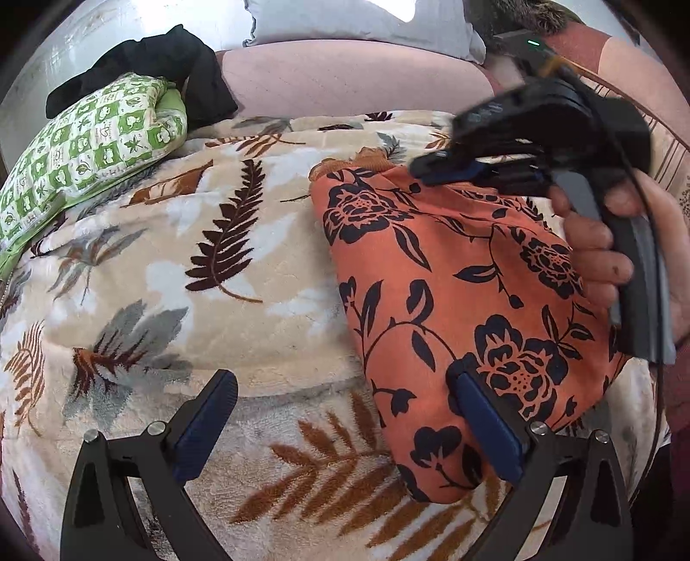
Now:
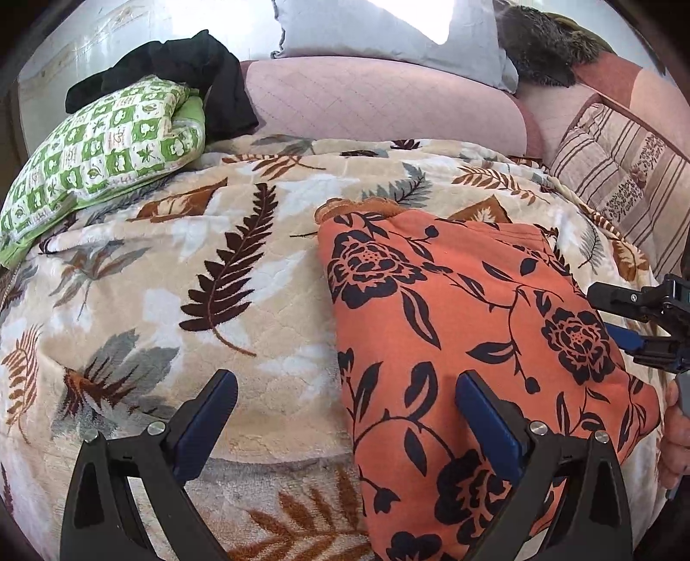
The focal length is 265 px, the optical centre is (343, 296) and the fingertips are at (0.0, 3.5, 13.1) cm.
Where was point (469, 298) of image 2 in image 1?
[451, 232]
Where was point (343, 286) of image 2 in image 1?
[340, 228]
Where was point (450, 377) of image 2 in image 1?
[442, 292]
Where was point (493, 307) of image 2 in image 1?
[473, 238]
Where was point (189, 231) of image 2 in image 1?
[183, 208]
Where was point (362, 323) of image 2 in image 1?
[361, 253]
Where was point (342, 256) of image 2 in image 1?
[338, 205]
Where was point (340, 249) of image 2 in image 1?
[335, 201]
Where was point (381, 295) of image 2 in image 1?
[375, 229]
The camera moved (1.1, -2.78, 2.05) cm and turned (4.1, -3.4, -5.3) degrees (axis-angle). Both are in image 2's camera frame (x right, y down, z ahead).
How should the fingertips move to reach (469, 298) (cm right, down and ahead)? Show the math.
Match in image 1: (451, 232)
Lens distortion: too large to triangulate
Depth by eye ≈ 15.1 cm
Right of the camera ≈ 7.8 cm
Down from the camera ≈ 0.1 cm
From the fingertips = (right, down, depth) − fingertips = (7.8, 0.1, 15.1) − (0.0, 3.5, 13.1) = (7.8, -3.4, 2.0) cm
Between the fingers? no
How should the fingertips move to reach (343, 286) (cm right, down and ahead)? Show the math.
Match in image 1: (340, 228)
Lens distortion: small
Without the rotation = (340, 228) rotated by (-4.1, 3.4, 5.3) degrees = (361, 248)
Disparity in y = 248 − 286 = -38 px
Pixels from centre = 248 − 296 = -48 px
Depth = (focal length × move down − pixels from centre × move ahead) ÷ disparity = (265 × (-2.78) − (-48) × 2.05) ÷ (-38) = (-736.7 − (-98.4)) ÷ (-38) = -638.3 ÷ (-38) = 16.8 cm
Right of the camera = (x − centre x) × depth ÷ focal length = (343 − 343) × 16.8 ÷ 265 = 0.0 cm
Down from the camera = (y − centre y) × depth ÷ focal length = (286 − 296) × 16.8 ÷ 265 = -0.6 cm
From the fingertips = (right, down, depth) − fingertips = (0.0, -0.6, 16.8) − (0.0, 3.5, 13.1) = (0.0, -4.1, 3.7) cm
Between the fingers? no
